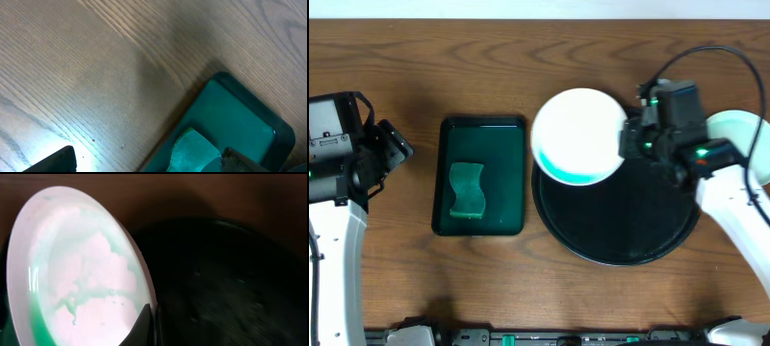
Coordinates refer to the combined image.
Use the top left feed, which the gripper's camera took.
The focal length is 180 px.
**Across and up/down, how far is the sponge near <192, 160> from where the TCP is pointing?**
right 2.7 in; down 5.8 in

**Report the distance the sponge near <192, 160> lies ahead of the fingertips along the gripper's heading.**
5.4 in

